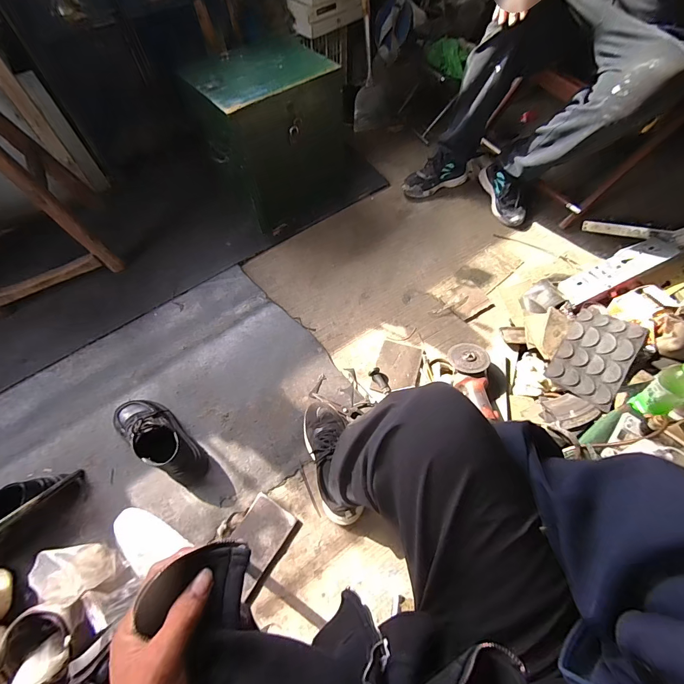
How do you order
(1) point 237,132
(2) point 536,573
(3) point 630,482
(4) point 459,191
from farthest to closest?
(4) point 459,191 > (1) point 237,132 > (2) point 536,573 > (3) point 630,482

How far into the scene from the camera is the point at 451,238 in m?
1.049

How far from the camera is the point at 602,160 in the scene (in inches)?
35.26

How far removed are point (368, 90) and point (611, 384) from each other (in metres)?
1.169

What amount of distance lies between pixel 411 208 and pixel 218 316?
69.1 cm

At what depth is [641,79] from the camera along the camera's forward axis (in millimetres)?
682

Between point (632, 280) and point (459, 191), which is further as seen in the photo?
point (459, 191)

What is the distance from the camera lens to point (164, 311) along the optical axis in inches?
35.59

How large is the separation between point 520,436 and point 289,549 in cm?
50.5

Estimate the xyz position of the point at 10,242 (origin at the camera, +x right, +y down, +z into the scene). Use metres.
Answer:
(-0.942, -0.282, 0.972)

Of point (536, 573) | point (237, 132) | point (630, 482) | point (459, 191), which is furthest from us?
point (459, 191)

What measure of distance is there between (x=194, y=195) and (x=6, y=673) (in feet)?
3.845

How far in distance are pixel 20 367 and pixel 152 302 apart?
1.041 feet

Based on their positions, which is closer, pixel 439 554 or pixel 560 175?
pixel 439 554

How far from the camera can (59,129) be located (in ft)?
3.037

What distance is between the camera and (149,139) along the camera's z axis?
1.050 metres

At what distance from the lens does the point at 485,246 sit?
40.93 inches

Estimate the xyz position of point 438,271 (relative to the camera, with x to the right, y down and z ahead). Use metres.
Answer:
(0.284, -0.208, 1.005)

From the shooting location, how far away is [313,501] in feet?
2.333

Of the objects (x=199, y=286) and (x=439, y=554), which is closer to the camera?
(x=439, y=554)

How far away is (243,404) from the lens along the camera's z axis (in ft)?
2.612

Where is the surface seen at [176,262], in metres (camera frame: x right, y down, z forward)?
(-0.494, -0.238, 1.024)

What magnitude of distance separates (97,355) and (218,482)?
0.448 meters
